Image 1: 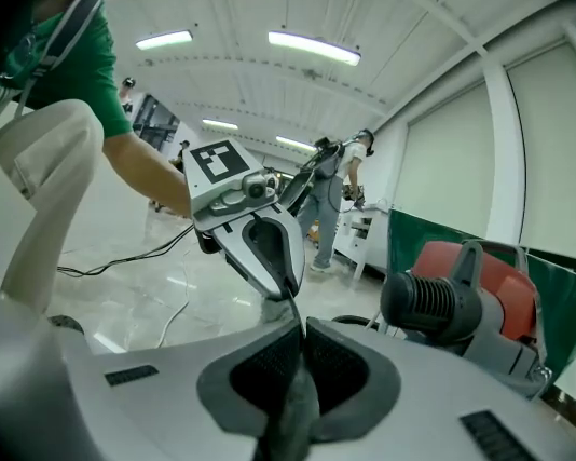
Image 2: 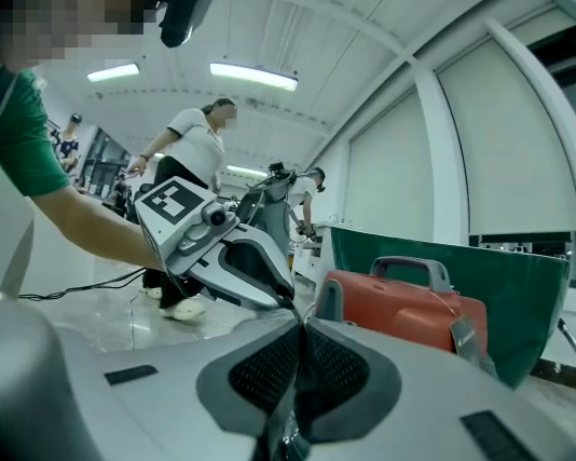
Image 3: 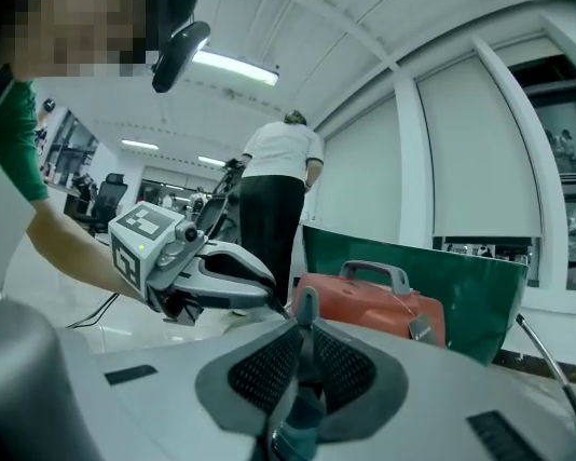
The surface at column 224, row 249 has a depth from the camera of 20.6 centimetres.
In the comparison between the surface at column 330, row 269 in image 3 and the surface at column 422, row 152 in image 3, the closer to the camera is the surface at column 330, row 269 in image 3.
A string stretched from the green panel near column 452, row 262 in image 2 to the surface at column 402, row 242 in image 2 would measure 18.3 centimetres.
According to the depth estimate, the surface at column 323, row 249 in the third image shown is 77.8 centimetres from the camera.
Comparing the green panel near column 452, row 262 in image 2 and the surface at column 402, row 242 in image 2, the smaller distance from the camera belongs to the green panel near column 452, row 262 in image 2.
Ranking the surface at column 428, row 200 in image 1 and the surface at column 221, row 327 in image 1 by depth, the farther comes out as the surface at column 428, row 200 in image 1.
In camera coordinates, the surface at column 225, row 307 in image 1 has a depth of 58.7 centimetres.
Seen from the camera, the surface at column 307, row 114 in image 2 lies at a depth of 260.3 centimetres.
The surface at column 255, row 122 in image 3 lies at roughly 302.7 centimetres from the camera.
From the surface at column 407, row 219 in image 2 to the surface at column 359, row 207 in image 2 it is 82.9 centimetres.
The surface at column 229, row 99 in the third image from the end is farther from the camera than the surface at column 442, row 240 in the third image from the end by 298.1 centimetres.
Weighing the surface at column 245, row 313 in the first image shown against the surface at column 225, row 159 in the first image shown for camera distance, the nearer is the surface at column 225, row 159 in the first image shown.
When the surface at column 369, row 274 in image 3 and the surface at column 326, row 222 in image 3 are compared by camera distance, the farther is the surface at column 326, row 222 in image 3.
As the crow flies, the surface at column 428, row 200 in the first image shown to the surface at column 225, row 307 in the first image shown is 210.9 centimetres.
